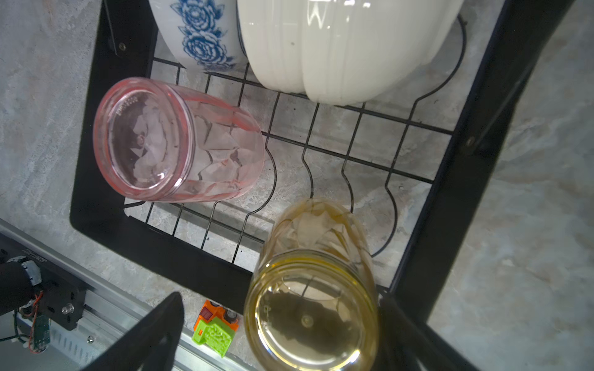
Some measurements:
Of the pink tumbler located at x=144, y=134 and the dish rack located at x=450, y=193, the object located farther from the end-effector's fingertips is the dish rack.
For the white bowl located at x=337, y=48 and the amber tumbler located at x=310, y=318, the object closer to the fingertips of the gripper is the amber tumbler.
